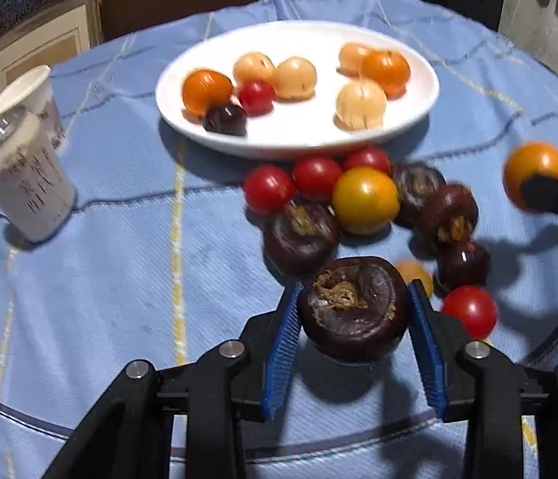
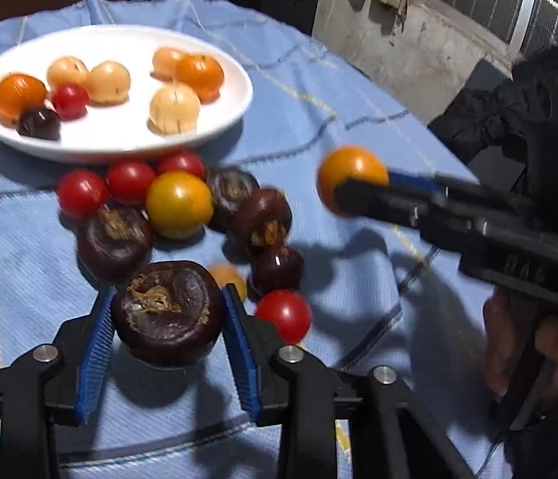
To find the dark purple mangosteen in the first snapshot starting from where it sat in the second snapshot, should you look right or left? right
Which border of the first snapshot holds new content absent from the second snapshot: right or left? left
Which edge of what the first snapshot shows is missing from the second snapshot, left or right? left
